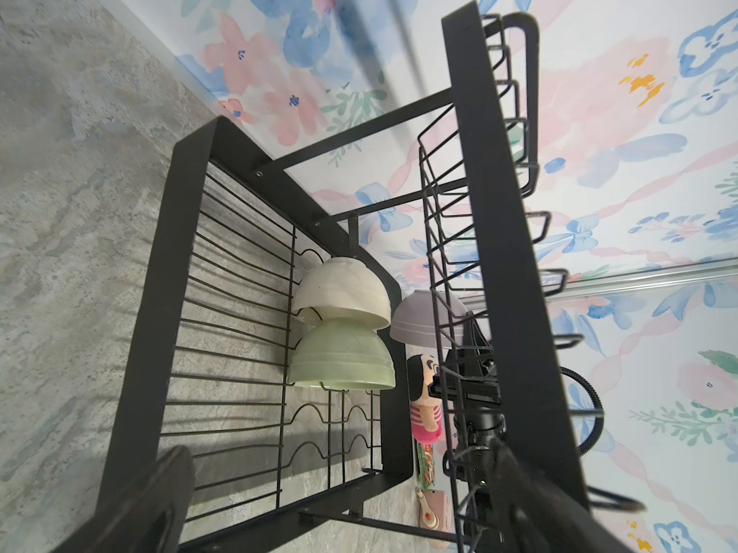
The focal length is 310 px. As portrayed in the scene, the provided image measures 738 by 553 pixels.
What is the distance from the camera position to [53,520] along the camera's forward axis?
0.152 m

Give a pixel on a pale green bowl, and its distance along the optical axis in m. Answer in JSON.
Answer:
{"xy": [338, 356], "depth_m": 0.282}

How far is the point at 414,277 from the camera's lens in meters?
0.815

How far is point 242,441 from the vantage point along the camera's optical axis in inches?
10.71

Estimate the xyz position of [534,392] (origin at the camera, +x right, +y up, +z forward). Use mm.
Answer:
(51, -34, 101)

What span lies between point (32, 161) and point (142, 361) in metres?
0.130

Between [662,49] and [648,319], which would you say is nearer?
[662,49]

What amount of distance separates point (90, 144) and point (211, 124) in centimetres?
8.0

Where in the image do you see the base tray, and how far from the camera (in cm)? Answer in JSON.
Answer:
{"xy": [147, 307], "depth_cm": 18.1}

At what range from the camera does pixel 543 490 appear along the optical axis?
0.077m

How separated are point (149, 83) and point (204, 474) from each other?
30.3 centimetres

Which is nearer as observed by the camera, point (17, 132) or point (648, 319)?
point (17, 132)

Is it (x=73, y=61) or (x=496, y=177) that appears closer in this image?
(x=496, y=177)

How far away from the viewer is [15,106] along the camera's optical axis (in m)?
0.164

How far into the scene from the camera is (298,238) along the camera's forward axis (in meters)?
0.404

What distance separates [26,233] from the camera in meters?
0.160

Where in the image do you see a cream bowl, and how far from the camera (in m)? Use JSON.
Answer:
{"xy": [343, 287], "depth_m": 0.305}

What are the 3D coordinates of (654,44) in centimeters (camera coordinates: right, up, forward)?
(27.7, 21.2, 33.2)

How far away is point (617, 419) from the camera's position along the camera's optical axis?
743mm

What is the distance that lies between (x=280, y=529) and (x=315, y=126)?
38.9 centimetres

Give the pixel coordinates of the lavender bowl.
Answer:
(414, 318)
